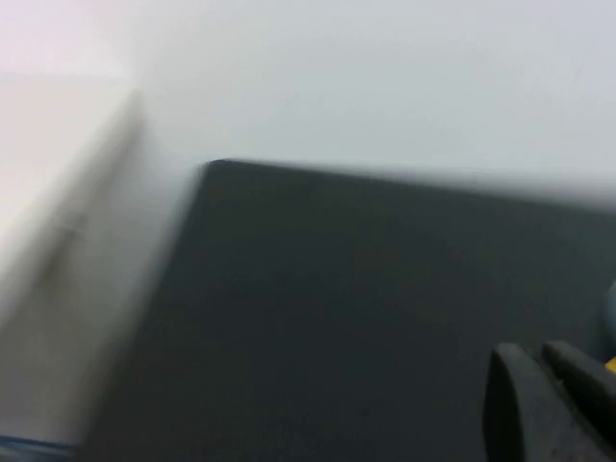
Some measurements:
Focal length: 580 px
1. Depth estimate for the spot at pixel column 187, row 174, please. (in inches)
I'd estimate 24.7 in.
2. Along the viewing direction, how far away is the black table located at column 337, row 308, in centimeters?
Maybe 47.5 cm.
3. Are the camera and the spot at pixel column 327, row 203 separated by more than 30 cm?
yes
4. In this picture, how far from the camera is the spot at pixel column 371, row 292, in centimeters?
Depth: 49.8 cm.
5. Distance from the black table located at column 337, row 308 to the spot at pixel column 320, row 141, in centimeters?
Looks like 20.3 cm.
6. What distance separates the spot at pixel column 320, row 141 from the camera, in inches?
Close to 23.7 in.
